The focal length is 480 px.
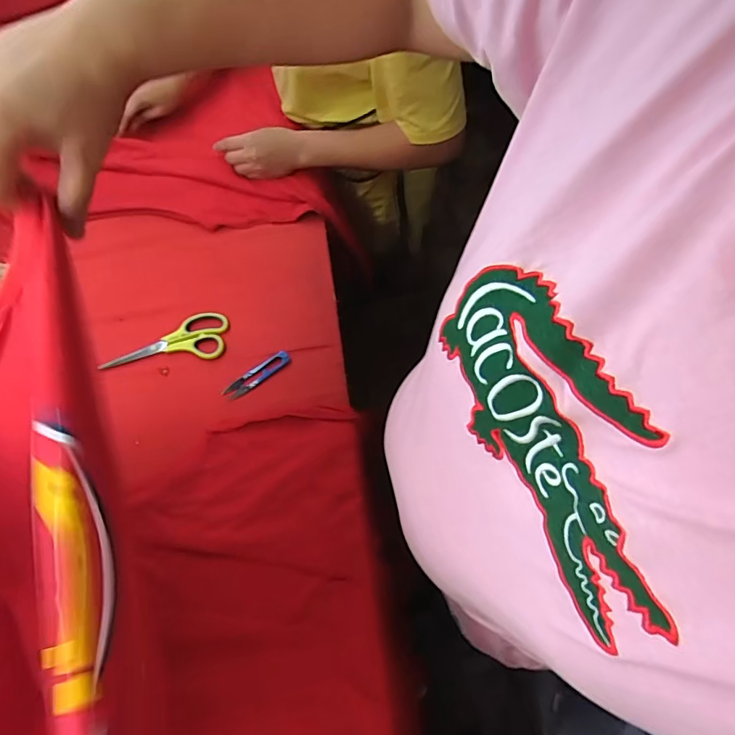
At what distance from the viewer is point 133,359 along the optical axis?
2.233ft

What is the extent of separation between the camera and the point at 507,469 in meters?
0.282

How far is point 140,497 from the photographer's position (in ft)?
2.003

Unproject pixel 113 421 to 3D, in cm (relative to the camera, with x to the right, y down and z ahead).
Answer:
(-35.0, 7.4, 65.8)

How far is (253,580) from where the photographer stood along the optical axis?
57.9cm

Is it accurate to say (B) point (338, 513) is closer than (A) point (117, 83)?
No

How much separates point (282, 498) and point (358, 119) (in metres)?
0.578

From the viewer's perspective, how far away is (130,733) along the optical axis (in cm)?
50.2

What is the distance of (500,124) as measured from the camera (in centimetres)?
158.1

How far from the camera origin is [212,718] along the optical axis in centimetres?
52.5

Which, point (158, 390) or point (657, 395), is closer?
point (657, 395)

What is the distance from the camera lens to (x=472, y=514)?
318mm

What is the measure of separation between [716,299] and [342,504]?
507 mm

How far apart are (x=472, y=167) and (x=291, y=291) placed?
1.193m

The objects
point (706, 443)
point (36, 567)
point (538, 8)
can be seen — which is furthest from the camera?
point (36, 567)

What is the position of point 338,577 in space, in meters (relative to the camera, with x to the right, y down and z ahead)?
(-0.036, 0.256, 0.580)

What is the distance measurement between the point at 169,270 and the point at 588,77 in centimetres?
64.4

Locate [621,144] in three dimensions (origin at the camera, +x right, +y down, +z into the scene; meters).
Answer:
(0.113, -0.100, 0.213)

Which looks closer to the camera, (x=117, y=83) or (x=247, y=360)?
(x=117, y=83)

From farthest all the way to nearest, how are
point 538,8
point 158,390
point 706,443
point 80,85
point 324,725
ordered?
1. point 158,390
2. point 324,725
3. point 80,85
4. point 538,8
5. point 706,443

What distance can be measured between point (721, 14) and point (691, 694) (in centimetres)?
27.0

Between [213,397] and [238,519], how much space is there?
0.174m

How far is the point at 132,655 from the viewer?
534 mm
